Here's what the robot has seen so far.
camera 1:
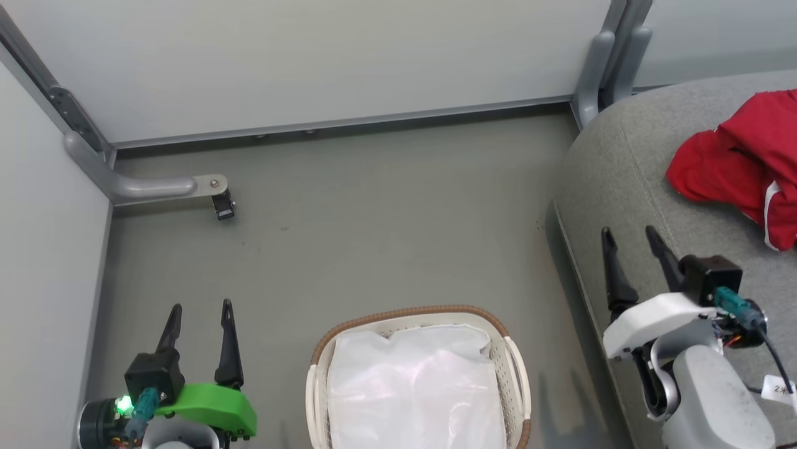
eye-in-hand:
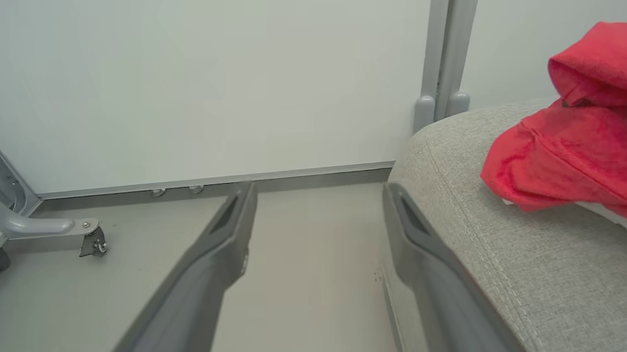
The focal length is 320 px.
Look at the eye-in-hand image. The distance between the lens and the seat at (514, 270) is 8.5 inches.
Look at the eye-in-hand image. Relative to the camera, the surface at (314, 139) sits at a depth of 25.9 inches.
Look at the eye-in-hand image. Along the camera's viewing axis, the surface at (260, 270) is 23.6 inches out.
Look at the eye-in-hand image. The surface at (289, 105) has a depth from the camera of 23.8 inches.
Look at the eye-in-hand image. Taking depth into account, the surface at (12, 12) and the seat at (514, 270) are 29.8 inches apart.
